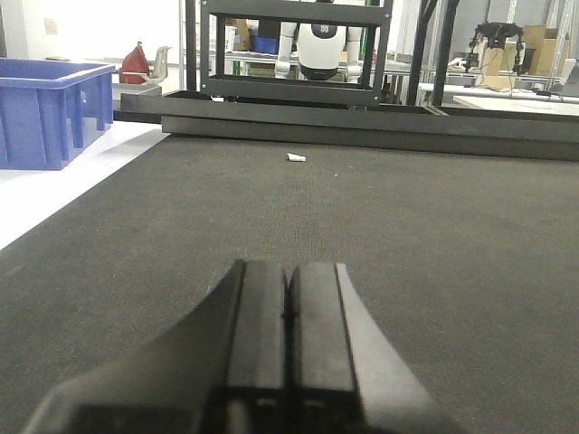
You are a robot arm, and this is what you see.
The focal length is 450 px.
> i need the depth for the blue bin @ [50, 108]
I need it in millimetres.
747 mm
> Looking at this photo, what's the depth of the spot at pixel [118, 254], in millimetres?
452 mm
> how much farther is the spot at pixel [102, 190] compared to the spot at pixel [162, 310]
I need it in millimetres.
273 mm
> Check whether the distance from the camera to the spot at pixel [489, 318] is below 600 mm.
yes
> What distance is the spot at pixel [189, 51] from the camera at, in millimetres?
1904 mm
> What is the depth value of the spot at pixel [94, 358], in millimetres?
306 mm
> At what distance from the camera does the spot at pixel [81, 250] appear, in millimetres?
457 mm
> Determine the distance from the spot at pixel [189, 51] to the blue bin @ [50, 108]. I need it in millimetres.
1248 mm
